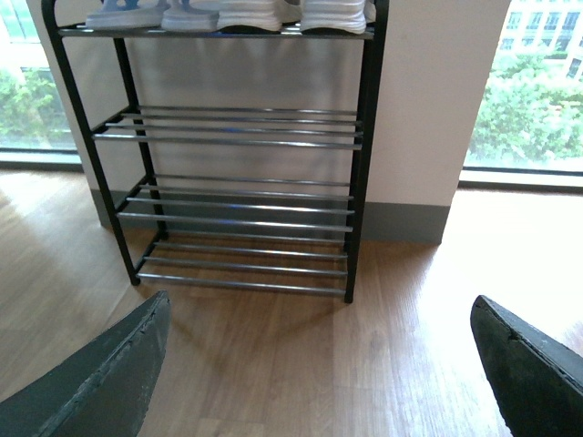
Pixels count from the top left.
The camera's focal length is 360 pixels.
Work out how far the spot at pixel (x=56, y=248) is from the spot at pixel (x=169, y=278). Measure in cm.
Approximately 38.5 cm.
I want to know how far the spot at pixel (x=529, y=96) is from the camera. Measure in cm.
Approximately 114.8 cm.
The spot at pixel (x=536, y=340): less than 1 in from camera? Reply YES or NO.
NO.
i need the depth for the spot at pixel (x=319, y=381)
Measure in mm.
Approximately 641 mm.
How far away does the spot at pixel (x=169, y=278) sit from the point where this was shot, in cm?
Approximately 83.7 cm.
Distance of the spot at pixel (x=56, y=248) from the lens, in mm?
Approximately 974 mm.
